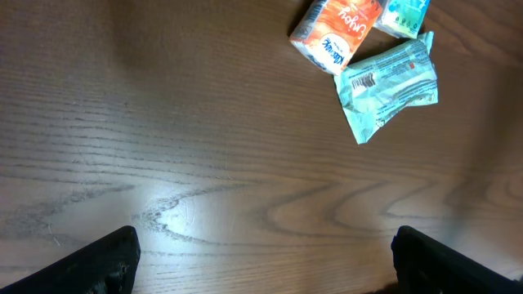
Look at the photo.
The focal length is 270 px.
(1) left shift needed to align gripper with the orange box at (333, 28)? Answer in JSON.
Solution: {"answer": false}
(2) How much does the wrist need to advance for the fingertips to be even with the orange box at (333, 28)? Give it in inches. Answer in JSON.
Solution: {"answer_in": 6.6}
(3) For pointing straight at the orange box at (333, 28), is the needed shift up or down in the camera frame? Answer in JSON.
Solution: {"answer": "up"}
